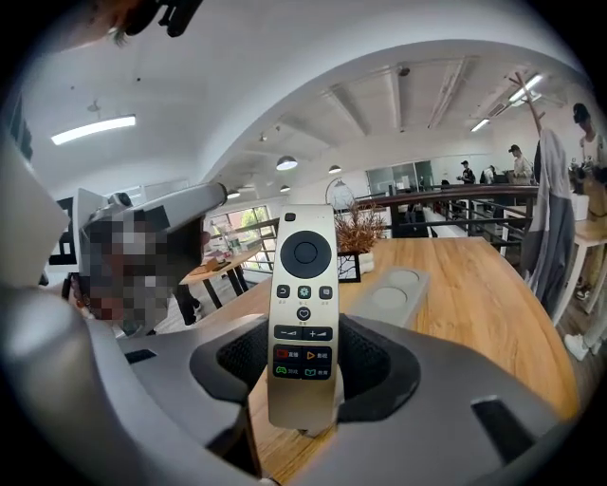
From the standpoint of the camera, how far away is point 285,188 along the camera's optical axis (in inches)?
261.28

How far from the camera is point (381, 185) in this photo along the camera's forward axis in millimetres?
5579

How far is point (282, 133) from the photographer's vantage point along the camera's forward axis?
3.51 m

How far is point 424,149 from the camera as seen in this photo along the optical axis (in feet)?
12.98

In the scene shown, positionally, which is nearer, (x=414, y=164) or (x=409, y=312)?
(x=409, y=312)

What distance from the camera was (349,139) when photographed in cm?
486.6

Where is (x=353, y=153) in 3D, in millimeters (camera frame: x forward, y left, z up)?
(5227, -1998, 3772)

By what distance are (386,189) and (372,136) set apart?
7.490ft

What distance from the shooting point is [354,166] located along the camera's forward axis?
551.1cm

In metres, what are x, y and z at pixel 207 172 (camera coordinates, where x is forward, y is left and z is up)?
(2.120, 1.738, 1.283)

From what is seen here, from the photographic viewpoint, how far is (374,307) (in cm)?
27.5

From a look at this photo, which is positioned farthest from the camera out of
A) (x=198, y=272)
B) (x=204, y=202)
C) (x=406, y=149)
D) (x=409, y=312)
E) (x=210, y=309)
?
(x=406, y=149)

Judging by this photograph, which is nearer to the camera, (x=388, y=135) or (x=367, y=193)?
(x=388, y=135)

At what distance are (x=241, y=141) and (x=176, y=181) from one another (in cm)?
190.5

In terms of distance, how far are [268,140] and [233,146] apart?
8.952 ft

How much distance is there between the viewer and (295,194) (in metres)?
7.23

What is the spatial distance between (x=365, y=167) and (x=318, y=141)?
226.3cm

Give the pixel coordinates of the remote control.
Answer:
(303, 286)
